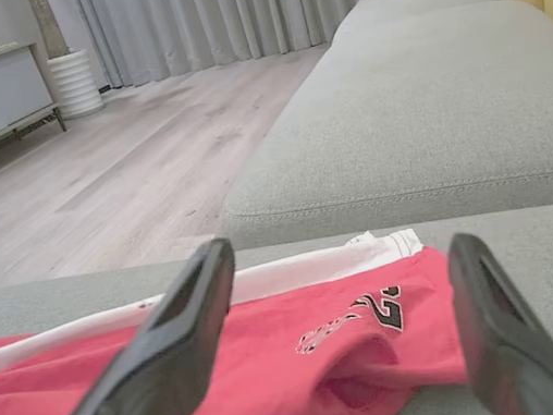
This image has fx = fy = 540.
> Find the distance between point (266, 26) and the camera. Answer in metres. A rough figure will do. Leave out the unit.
3.7
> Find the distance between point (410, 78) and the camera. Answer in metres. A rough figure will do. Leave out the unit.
0.8
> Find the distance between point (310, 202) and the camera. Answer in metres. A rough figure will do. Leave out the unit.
0.6
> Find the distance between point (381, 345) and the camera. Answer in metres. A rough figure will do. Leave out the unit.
0.2
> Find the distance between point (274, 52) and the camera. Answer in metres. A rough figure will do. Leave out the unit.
3.7
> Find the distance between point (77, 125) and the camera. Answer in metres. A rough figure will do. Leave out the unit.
3.2
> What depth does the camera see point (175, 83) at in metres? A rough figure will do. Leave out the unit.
3.6
